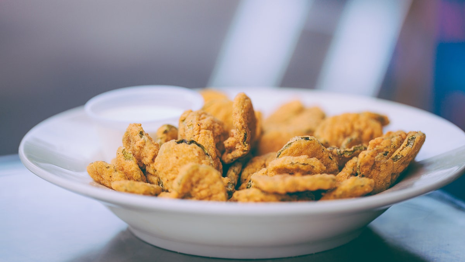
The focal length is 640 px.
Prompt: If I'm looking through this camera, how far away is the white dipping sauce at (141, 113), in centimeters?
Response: 46.1 centimeters

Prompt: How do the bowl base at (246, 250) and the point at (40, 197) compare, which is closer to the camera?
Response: The bowl base at (246, 250)

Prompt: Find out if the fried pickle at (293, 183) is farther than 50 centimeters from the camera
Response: No

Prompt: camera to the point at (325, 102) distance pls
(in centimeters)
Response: 52.2 centimeters

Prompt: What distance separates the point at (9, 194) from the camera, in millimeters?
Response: 430 millimeters

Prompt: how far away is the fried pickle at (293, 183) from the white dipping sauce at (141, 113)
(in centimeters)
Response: 19.1 centimeters

